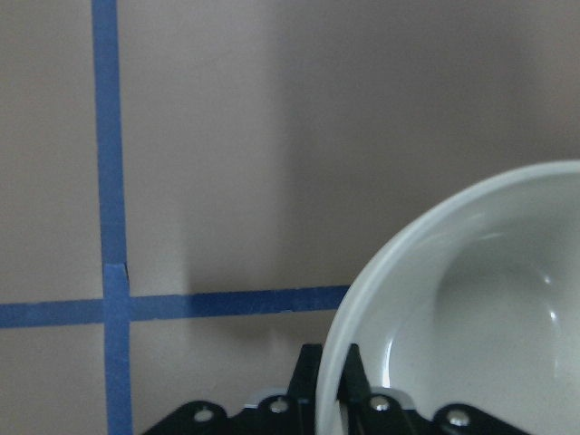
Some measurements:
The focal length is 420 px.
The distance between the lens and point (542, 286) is 18.7 cm.
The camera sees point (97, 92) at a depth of 17.2 cm.
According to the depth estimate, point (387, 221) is 18.5 cm from the camera.
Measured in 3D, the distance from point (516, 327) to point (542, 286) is 2.2 cm.
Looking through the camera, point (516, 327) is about 18.8 cm away.
